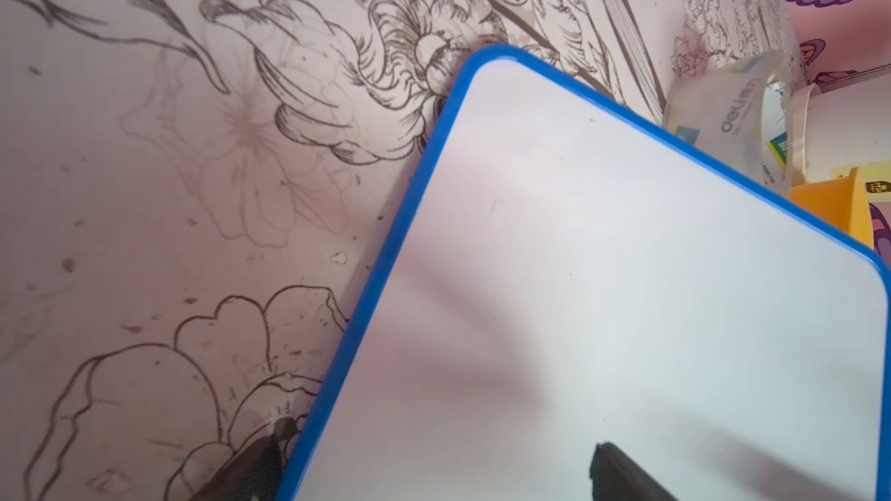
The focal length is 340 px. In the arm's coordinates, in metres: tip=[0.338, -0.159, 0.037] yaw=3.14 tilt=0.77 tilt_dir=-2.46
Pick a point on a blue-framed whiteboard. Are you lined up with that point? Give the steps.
Blue-framed whiteboard: pixel (594, 282)
Where the gripper would land if it went straight down: (395, 428)
Offset right in the image ≈ 0.071 m
Offset up in the image ≈ 0.044 m
Image right, in the arm's axes = (cos(yaw), sin(yaw)) = (cos(3.14), sin(3.14)) = (-1.000, 0.002)
Image up, in the arm's axes = (-sin(yaw), cos(yaw)) = (-0.002, -1.000)
Move = offset right × image right + offset up × image up = 0.071 × (-1.000, 0.002) + 0.044 × (-0.002, -1.000) = (-0.071, -0.044) m
New position = tip + move = (0.338, -0.159) + (-0.071, -0.044) = (0.267, -0.203) m
Distance to move = √((-0.071)² + (-0.044)²) = 0.084 m
Lined up (within 0.02 m)? 0.084 ≥ 0.02, so no
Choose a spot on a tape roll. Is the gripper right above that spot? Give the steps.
Tape roll: pixel (724, 109)
Where the gripper would land if it went straight down: (395, 428)
Offset right in the image ≈ 0.205 m
Offset up in the image ≈ 0.134 m
Image right, in the arm's axes = (cos(yaw), sin(yaw)) = (cos(3.14), sin(3.14)) = (-1.000, 0.002)
Image up, in the arm's axes = (-sin(yaw), cos(yaw)) = (-0.002, -1.000)
Move = offset right × image right + offset up × image up = 0.205 × (-1.000, 0.002) + 0.134 × (-0.002, -1.000) = (-0.205, -0.134) m
New position = tip + move = (0.338, -0.159) + (-0.205, -0.134) = (0.133, -0.293) m
Distance to move = √((-0.205)² + (-0.134)²) = 0.245 m
Lined up (within 0.02 m)? 0.245 ≥ 0.02, so no
